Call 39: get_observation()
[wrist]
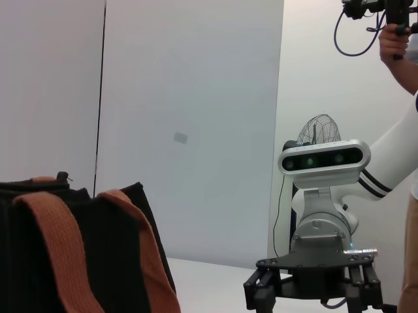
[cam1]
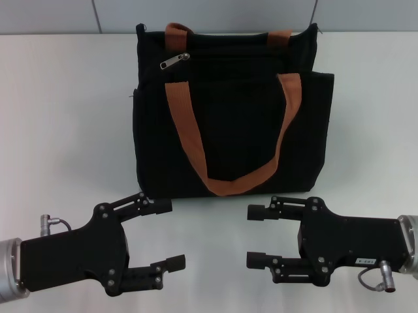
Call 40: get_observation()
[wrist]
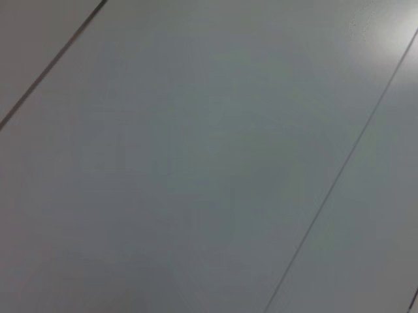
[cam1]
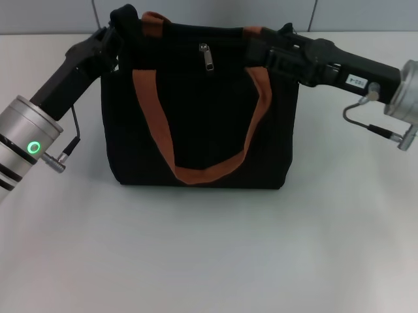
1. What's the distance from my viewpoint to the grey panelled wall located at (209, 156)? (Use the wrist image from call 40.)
41.6 centimeters
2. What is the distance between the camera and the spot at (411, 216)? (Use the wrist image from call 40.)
69.7 centimeters
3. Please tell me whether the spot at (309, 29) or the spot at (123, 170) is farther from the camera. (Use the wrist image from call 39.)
the spot at (309, 29)
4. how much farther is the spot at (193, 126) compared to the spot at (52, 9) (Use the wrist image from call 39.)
13.9 centimeters
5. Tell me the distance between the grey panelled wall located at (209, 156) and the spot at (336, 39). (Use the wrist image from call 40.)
23.5 centimeters
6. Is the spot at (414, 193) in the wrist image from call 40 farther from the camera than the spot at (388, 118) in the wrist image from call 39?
no
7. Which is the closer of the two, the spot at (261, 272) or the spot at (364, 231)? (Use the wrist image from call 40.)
the spot at (261, 272)
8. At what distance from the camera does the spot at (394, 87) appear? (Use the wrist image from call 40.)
59.8 centimeters
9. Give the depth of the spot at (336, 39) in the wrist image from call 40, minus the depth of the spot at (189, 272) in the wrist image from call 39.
-25.0 centimeters
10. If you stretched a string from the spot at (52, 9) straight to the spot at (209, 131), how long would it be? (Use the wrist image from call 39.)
36.5 centimeters
